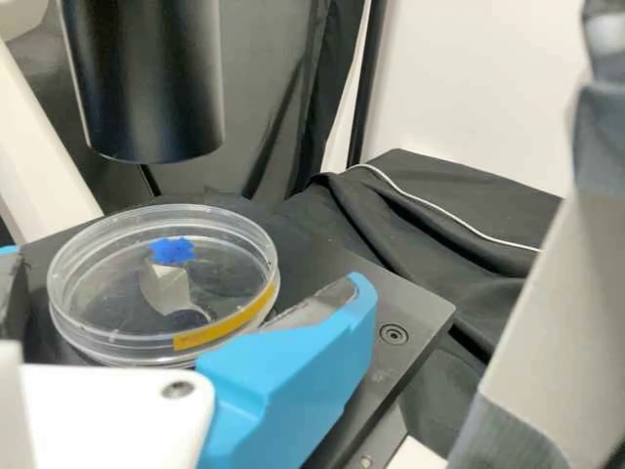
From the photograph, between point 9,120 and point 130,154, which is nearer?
point 130,154

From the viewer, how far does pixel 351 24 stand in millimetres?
897

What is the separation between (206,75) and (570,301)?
0.116 m

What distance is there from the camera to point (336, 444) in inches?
5.86

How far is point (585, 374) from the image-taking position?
6.7 cm

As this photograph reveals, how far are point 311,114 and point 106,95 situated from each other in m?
0.929

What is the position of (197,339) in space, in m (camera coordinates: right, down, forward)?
(-0.044, 0.039, 0.158)

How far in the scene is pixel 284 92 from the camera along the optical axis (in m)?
0.925

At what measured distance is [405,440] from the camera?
6.29 inches

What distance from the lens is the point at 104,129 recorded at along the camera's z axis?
131 mm

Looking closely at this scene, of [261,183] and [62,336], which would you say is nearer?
[62,336]

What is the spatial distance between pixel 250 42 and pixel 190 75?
750mm

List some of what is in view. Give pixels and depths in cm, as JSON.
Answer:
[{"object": "microscope stage", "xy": [415, 317], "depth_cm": 20.0}, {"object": "black cylinder", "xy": [145, 82], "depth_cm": 12.3}, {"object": "yellow strip", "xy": [224, 323], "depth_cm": 16.4}]

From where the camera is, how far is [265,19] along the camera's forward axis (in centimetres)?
80.6

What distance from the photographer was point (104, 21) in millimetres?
114

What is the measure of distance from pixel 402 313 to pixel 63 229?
0.195 m

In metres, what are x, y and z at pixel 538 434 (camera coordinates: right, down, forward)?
(0.040, 0.036, 0.077)

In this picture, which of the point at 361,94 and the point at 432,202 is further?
the point at 361,94
